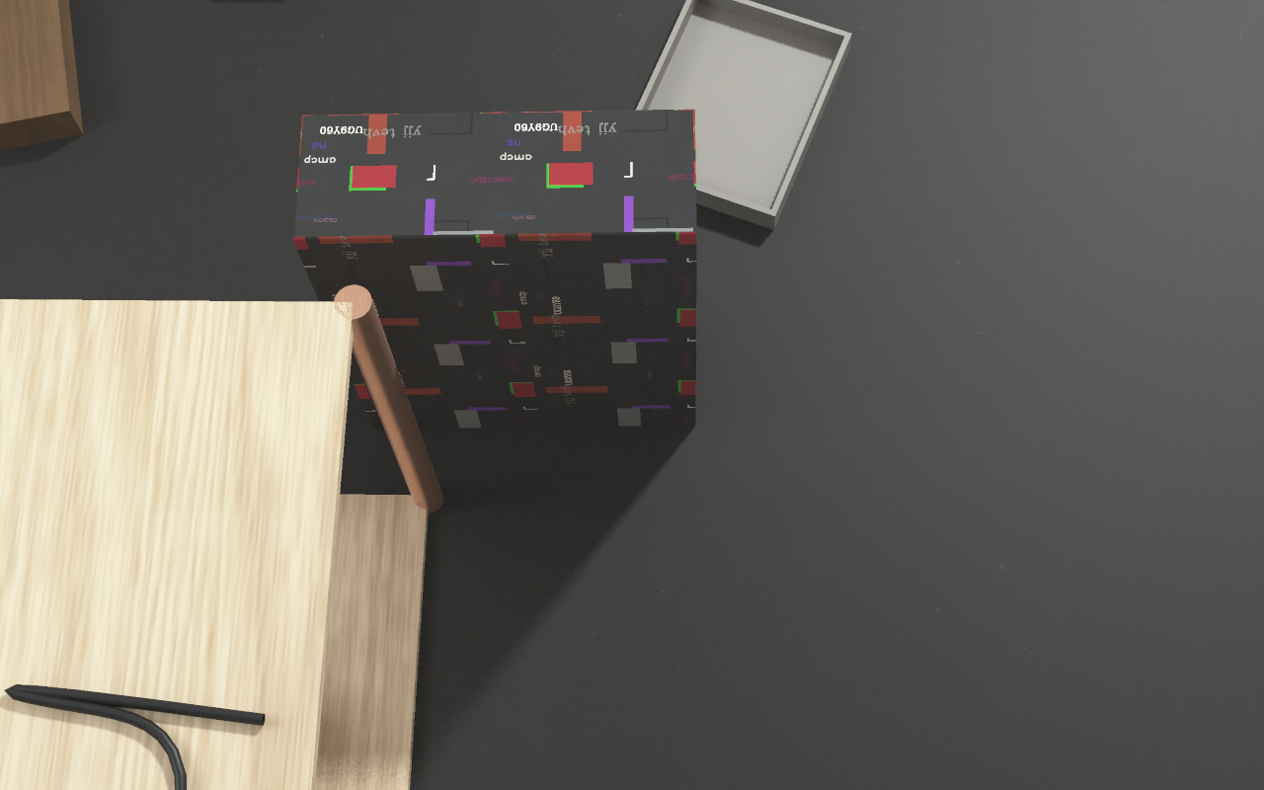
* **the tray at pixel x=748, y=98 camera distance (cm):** 105.1
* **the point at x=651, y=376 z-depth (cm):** 92.1
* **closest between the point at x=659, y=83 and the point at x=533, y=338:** point at x=533, y=338
